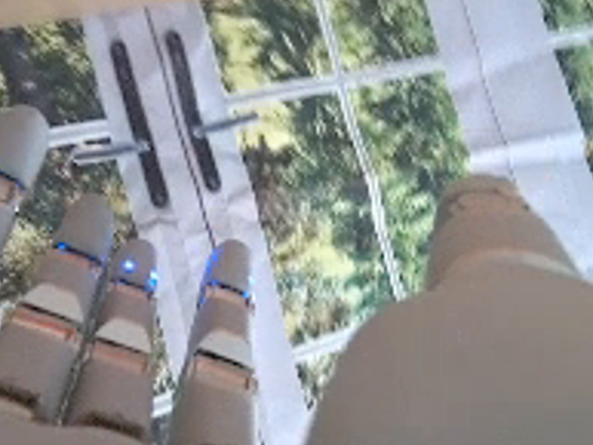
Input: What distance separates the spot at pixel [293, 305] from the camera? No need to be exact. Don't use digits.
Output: Twenty-two inches
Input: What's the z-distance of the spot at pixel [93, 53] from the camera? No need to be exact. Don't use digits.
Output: Twenty inches
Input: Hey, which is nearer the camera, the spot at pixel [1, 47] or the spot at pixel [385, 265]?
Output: The spot at pixel [1, 47]
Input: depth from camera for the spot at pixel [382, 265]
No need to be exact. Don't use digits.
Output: Twenty-four inches
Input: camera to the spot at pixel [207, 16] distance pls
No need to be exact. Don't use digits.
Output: Twenty-two inches
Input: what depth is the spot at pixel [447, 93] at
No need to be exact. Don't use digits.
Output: Twenty-seven inches
